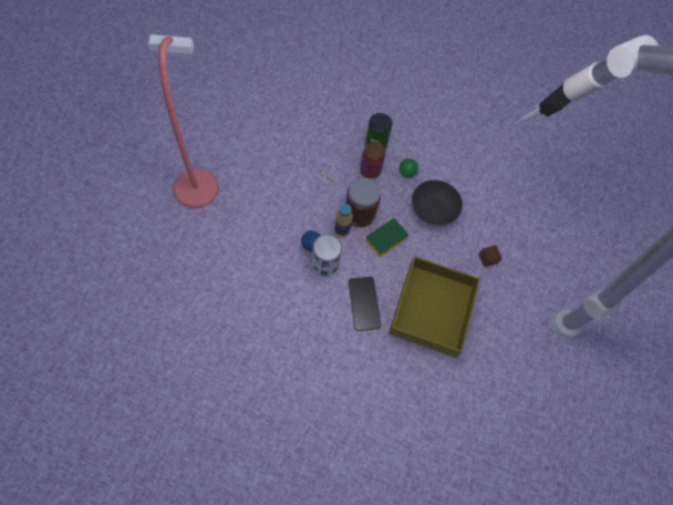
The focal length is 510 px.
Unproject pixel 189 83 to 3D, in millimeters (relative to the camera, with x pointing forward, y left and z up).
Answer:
(1588, 452, 520)

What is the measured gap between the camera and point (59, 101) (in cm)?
153.4

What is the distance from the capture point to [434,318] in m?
1.33

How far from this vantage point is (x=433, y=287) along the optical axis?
136.1 centimetres

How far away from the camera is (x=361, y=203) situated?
130.8 cm

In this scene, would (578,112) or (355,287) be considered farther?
(578,112)

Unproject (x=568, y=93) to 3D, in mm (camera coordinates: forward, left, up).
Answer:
(979, -444, 304)

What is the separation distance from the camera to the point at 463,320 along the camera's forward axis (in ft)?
4.36

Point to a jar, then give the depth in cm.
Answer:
[363,202], 131.0 cm

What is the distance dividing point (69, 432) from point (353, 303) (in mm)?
724

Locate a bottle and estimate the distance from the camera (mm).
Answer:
[343,220], 1321 mm

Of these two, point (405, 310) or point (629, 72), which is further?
point (405, 310)

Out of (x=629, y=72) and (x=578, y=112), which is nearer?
(x=629, y=72)

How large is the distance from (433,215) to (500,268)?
9.25 inches

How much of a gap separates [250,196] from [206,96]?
37.7 cm

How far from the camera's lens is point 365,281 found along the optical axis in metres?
1.35

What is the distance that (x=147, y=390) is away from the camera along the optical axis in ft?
4.00

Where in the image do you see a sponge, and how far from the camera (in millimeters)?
(386, 237), 1382 millimeters

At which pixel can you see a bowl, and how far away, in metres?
(436,203), 1.463 metres

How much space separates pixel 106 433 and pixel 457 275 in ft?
3.04

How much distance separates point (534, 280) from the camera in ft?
4.56
